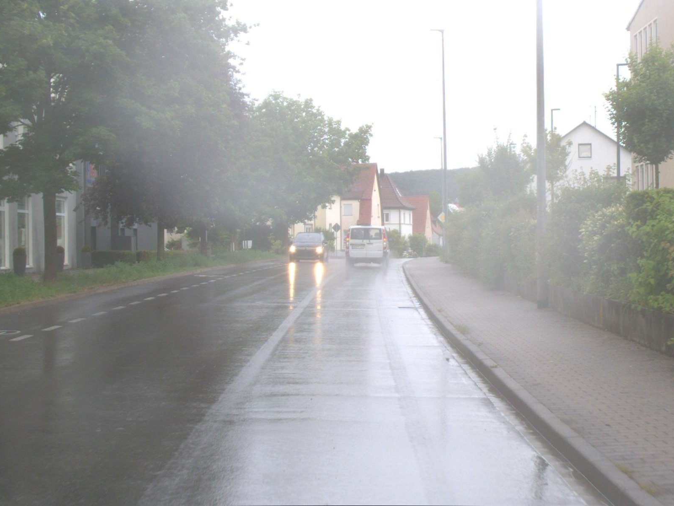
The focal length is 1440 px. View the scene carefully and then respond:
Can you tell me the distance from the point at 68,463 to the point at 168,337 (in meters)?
43.1

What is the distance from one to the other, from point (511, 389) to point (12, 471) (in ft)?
19.7

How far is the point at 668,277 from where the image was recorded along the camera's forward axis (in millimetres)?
15762

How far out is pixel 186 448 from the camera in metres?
10.0

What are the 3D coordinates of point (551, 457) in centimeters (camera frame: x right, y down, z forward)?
(148, 140, 996)

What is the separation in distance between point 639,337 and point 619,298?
1.64 m

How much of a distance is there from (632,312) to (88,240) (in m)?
47.4

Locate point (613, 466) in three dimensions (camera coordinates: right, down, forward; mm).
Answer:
(1722, 1318, 8961)

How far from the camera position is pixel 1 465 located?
30.5 ft

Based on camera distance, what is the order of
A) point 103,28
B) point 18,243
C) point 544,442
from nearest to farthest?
point 544,442, point 103,28, point 18,243

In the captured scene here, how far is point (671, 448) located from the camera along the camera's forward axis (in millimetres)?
9488

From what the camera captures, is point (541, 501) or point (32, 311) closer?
point (541, 501)

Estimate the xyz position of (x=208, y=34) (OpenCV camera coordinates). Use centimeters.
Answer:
(-337, -568, 3779)

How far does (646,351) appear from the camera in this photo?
1662 centimetres

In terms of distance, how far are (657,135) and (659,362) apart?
16929 millimetres

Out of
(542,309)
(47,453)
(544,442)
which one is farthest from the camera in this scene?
(542,309)

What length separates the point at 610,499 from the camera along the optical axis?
333 inches

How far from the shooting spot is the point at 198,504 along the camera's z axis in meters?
8.12

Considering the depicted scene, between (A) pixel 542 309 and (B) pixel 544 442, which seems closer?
(B) pixel 544 442

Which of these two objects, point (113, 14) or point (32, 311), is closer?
point (32, 311)

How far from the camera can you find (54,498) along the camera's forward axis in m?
8.15

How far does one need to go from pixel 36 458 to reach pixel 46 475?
1.85 feet

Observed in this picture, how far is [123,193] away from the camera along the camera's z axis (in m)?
52.1
